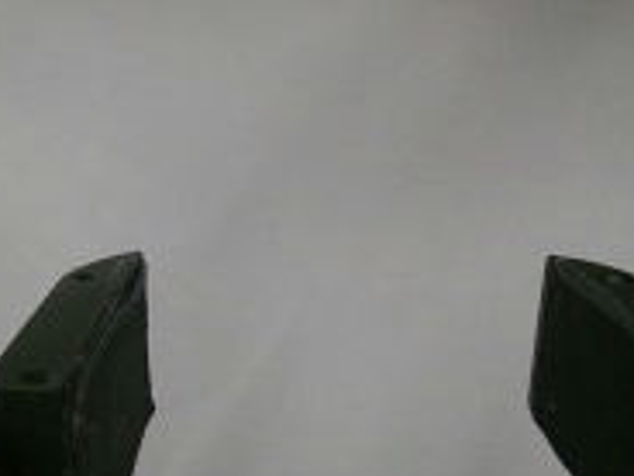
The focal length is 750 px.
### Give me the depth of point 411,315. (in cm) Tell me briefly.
About 19.7 centimeters.

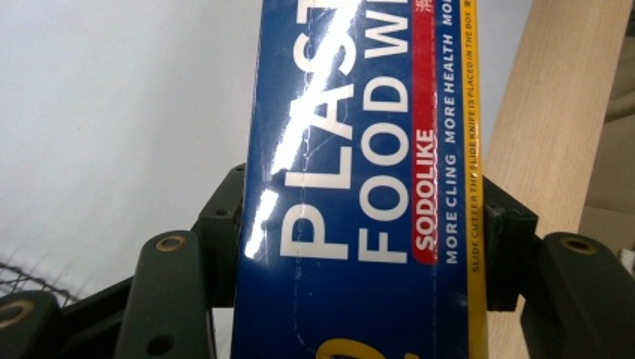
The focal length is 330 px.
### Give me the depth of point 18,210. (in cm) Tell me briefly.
About 17.0 centimeters.

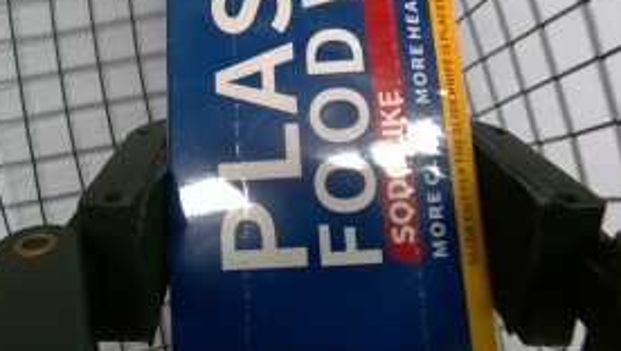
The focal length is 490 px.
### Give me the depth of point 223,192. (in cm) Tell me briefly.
About 7.9 centimeters.

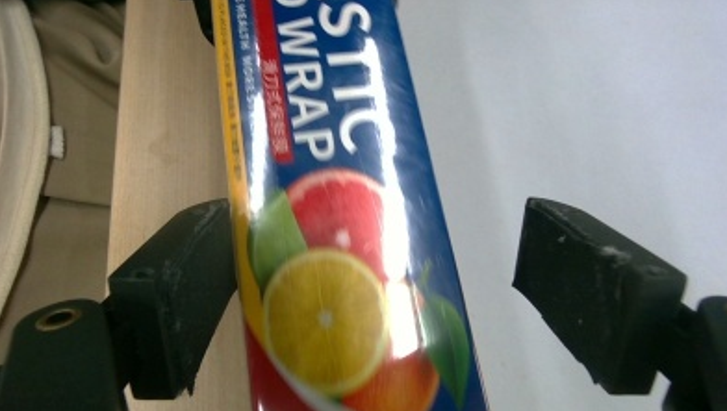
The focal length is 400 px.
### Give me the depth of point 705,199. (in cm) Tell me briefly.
About 20.7 centimeters.

